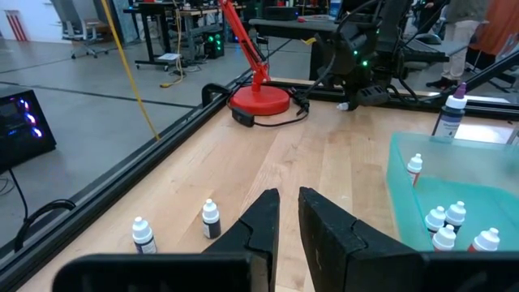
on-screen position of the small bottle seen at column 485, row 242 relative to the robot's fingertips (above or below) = below
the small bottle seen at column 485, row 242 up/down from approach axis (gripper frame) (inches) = down: 4
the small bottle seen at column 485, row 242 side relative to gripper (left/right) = right
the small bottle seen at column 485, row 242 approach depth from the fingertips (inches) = 4
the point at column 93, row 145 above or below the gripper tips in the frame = above
